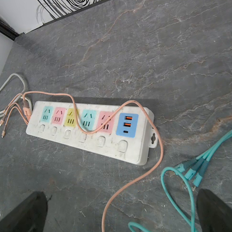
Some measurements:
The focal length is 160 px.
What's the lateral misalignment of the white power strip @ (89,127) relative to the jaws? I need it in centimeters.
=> left: 5.4 cm
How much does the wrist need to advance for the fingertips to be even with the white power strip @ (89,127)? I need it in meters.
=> around 0.179 m
